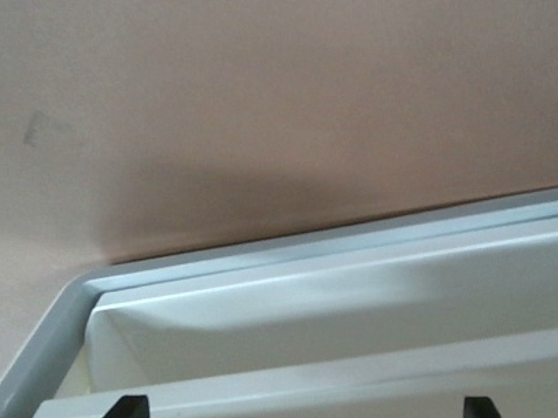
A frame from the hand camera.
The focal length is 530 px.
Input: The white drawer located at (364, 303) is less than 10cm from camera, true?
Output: No.
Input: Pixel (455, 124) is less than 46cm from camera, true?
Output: Yes.
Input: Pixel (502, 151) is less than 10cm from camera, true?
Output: No.
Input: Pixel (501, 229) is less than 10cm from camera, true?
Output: No.
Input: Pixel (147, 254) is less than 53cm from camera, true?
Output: Yes.
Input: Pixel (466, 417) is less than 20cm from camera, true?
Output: Yes.
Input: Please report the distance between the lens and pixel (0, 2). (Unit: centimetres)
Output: 22.3cm.
